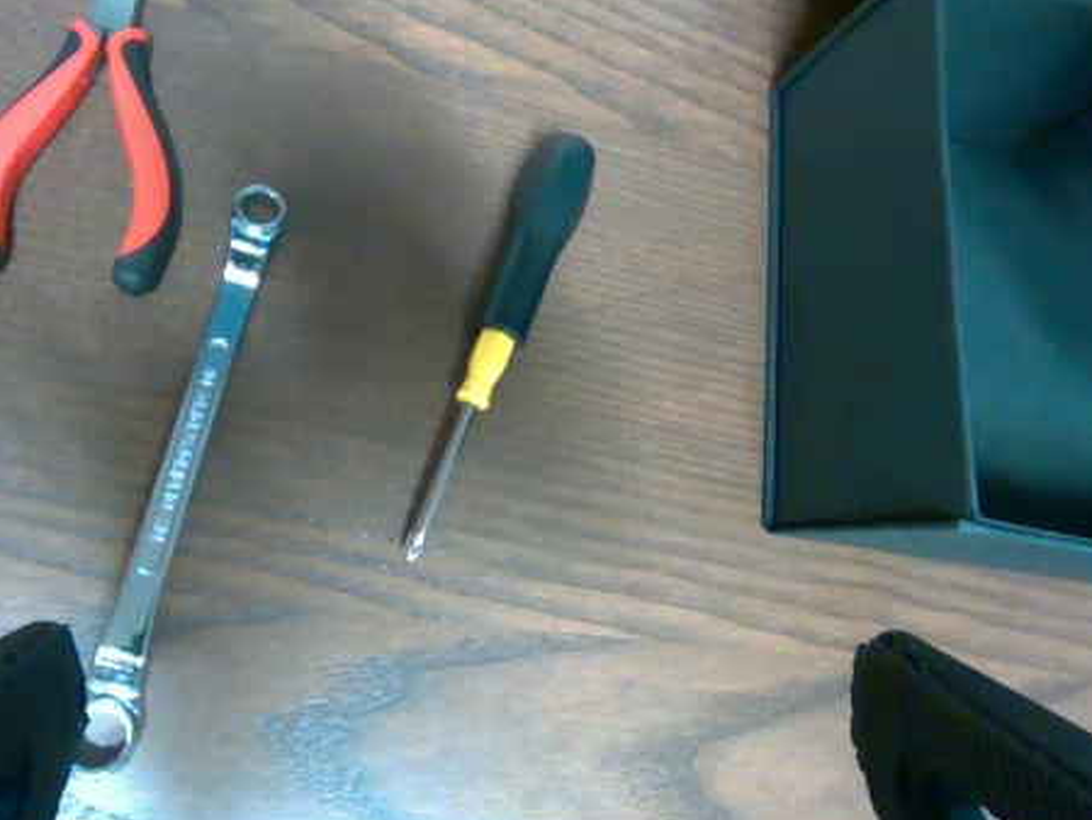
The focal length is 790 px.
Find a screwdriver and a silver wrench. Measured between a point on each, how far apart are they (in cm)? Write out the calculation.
Screwdriver: at (553, 186), depth ~ 25.8 cm
Silver wrench: at (115, 682), depth ~ 20.3 cm
Offset across the image ~ 18.6 cm
Depth offset = 25.8 - 20.3 = 5.5 cm
Total distance = sqrt(offset across the image**2 + depth offset**2) = sqrt(18.6**2 + 5.5**2) = 19.4 cm
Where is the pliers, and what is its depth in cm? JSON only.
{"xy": [18, 137], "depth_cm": 22.0}
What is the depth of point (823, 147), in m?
0.282
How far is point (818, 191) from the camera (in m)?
0.279
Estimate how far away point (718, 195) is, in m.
0.298
